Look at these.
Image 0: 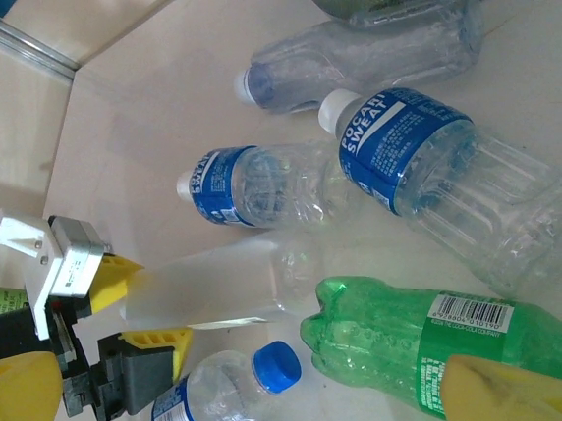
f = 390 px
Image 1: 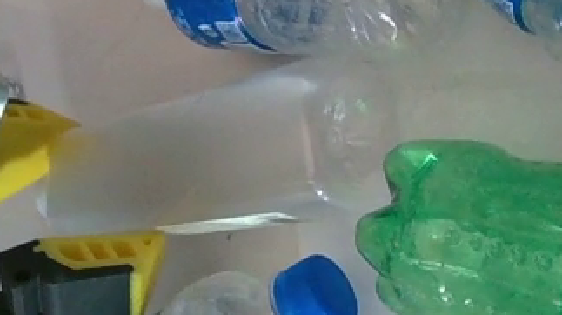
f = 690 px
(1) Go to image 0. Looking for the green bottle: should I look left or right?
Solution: right
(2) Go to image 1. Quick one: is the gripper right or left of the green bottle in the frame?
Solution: left
